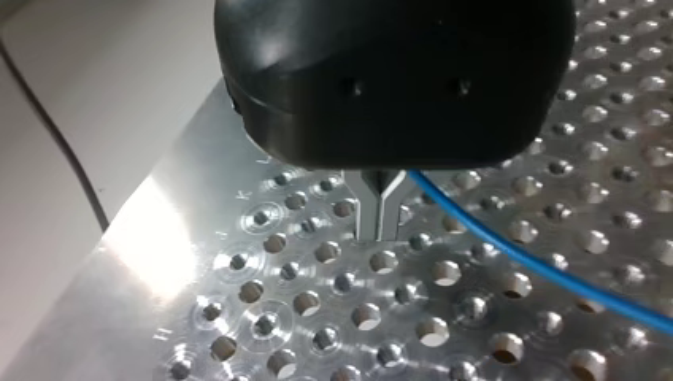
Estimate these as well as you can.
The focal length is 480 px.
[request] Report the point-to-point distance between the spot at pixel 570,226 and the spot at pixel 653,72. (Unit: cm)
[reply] 8.7 centimetres
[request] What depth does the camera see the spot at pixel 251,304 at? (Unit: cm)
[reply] 15.7 centimetres
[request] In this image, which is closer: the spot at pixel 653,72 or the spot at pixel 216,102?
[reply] The spot at pixel 653,72
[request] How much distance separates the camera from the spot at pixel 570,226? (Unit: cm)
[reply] 15.3 centimetres
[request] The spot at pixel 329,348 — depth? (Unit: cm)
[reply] 14.2 centimetres
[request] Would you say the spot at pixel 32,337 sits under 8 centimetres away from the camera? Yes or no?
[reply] No
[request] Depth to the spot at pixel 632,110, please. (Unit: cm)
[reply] 18.0 centimetres
